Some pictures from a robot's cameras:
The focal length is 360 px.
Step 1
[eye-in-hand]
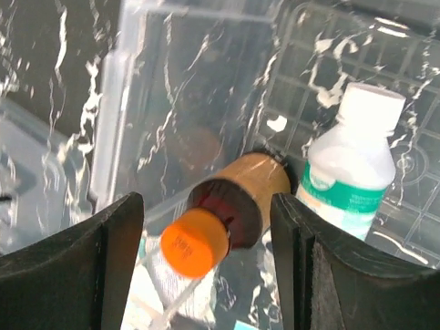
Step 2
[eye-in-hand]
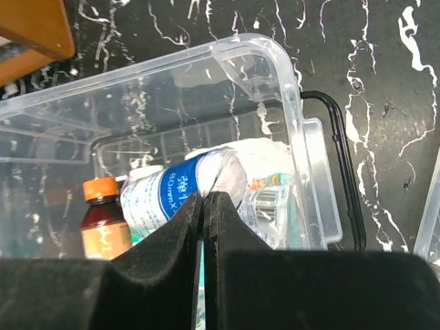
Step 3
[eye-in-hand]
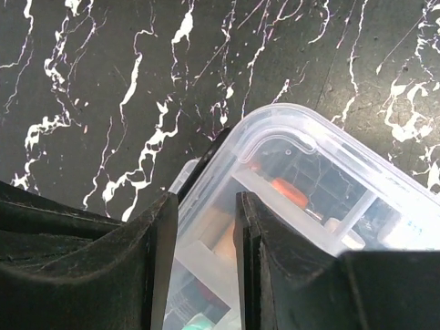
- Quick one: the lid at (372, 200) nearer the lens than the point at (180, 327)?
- yes
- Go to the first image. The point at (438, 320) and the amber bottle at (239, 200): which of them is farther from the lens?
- The amber bottle at (239, 200) is further away.
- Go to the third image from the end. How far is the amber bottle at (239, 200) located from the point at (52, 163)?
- Somewhere around 0.247 m.
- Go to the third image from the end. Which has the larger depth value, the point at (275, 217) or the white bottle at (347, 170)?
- The white bottle at (347, 170) is the farther one.
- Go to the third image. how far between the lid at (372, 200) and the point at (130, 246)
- The distance is about 0.094 m.
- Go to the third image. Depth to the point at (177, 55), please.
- It's about 0.303 m away.
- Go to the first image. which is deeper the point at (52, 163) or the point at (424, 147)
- The point at (52, 163).
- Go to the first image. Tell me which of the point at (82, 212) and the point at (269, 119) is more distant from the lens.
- Farther: the point at (82, 212)
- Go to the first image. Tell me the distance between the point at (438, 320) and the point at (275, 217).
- 0.091 m
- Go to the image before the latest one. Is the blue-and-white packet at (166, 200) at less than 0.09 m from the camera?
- no
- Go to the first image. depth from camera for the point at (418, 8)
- Looks like 0.177 m.
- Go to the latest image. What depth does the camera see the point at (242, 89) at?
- That's 0.285 m.
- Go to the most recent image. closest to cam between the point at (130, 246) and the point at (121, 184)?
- Pretty sure it's the point at (130, 246).
